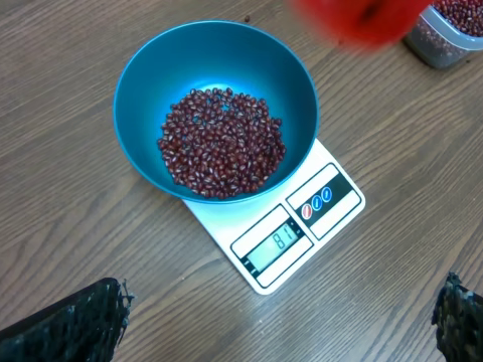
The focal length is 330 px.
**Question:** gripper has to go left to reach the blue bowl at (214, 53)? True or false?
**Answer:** True.

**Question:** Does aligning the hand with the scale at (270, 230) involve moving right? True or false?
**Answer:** False.

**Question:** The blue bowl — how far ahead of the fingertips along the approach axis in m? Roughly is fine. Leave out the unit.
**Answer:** 0.27

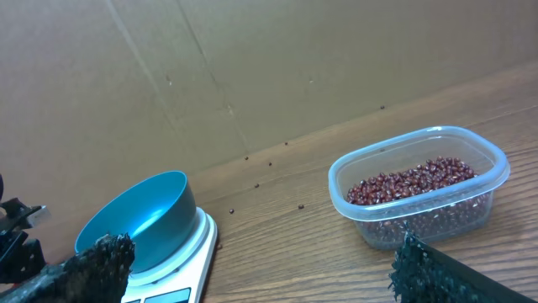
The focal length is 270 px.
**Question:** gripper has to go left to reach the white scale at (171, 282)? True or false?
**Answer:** True.

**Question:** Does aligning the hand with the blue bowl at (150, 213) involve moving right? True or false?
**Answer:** False.

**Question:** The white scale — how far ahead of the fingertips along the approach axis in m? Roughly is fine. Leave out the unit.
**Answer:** 0.17

